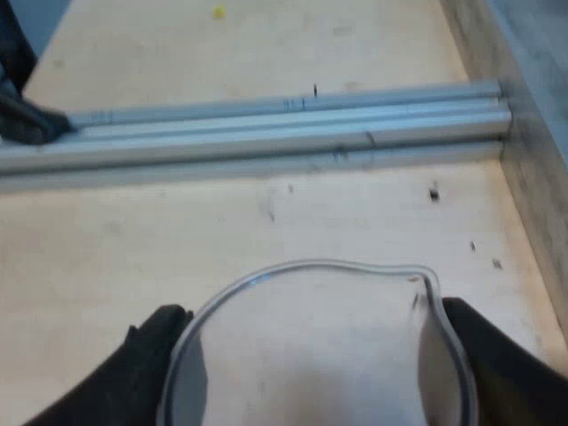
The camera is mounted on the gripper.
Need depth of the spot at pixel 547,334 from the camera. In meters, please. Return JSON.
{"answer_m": 0.214}
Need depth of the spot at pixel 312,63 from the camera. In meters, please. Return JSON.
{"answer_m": 0.349}
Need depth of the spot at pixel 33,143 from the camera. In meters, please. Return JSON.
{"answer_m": 0.268}
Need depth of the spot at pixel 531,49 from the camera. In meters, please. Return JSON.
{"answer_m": 0.258}
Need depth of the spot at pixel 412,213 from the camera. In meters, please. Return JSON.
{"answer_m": 0.261}
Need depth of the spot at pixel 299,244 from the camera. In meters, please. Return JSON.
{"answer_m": 0.254}
